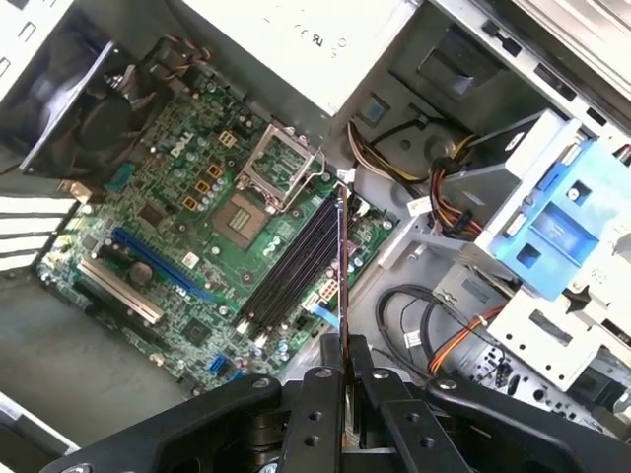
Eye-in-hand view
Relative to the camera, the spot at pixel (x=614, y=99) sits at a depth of 20 cm.
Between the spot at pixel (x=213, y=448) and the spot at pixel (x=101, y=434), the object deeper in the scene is the spot at pixel (x=101, y=434).
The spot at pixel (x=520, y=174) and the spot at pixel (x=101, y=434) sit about 32 cm from each other.
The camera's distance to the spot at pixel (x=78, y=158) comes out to 26 cm.
